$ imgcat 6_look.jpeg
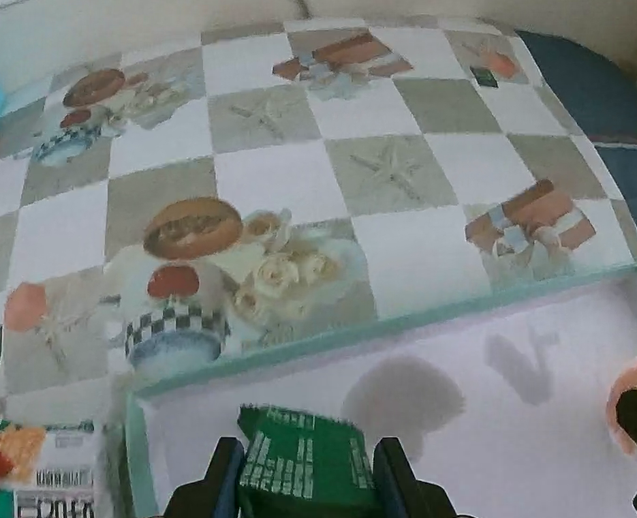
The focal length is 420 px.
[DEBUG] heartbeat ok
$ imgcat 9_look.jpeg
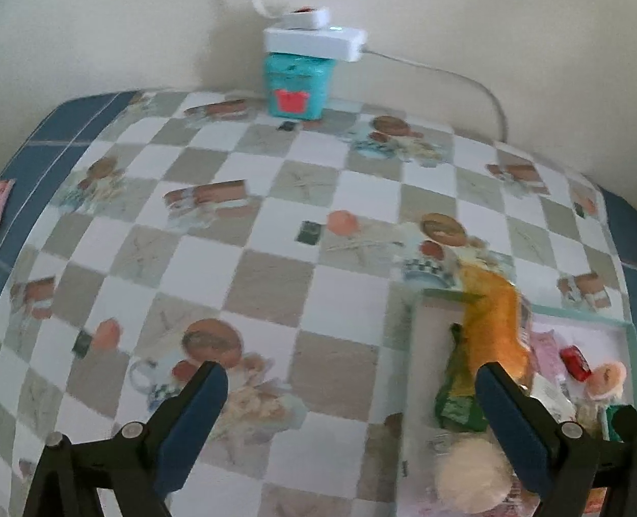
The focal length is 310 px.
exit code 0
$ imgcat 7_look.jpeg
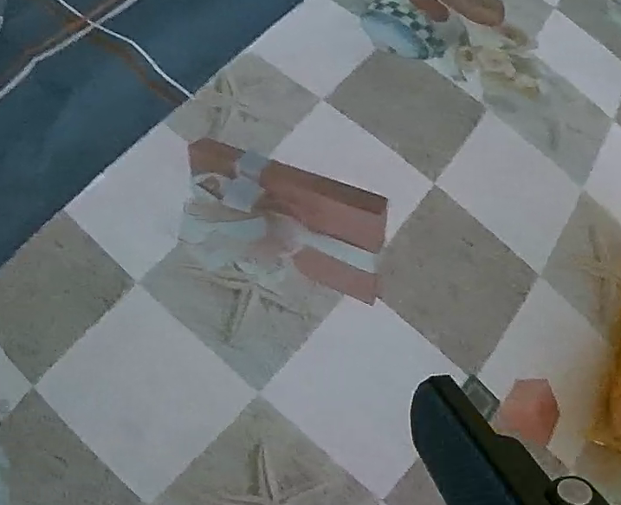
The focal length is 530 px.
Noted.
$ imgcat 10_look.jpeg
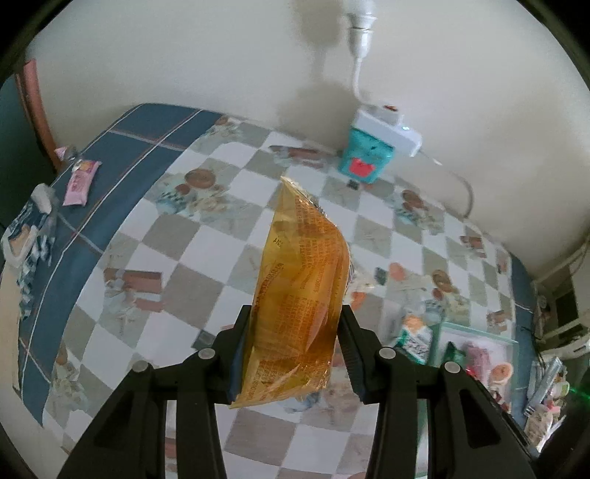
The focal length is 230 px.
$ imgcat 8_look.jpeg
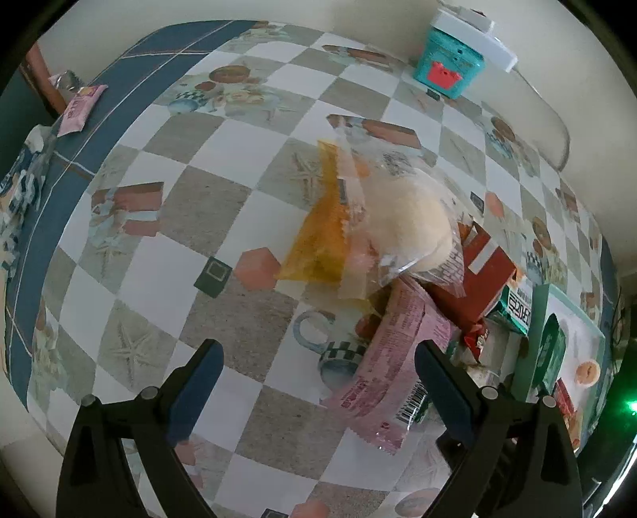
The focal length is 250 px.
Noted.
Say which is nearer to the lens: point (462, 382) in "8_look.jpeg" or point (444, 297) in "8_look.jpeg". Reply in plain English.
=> Closer: point (462, 382) in "8_look.jpeg"
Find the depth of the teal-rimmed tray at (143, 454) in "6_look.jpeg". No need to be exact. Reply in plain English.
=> Depth: 139 mm.
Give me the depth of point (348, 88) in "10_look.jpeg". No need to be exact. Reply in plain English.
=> It's roughly 303 mm from the lens.
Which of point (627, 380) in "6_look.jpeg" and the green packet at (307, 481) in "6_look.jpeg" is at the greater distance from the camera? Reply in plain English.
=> Point (627, 380) in "6_look.jpeg" lies farther out.
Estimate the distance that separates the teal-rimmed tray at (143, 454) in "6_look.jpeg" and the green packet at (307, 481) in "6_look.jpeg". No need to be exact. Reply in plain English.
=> Estimated: 82 mm.
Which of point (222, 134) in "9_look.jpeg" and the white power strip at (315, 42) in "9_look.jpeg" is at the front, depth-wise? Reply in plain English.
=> The white power strip at (315, 42) in "9_look.jpeg" sits closer.
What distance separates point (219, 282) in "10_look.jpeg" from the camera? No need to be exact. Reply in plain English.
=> Around 250 mm.
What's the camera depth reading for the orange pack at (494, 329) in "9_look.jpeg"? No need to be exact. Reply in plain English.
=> The camera is 174 mm from the orange pack at (494, 329) in "9_look.jpeg".
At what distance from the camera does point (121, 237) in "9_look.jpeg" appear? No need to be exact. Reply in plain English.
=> 276 mm or so.
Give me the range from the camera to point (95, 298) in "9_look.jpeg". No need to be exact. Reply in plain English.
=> 241 mm.
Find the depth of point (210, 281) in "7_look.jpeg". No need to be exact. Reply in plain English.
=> Roughly 210 mm from the viewpoint.
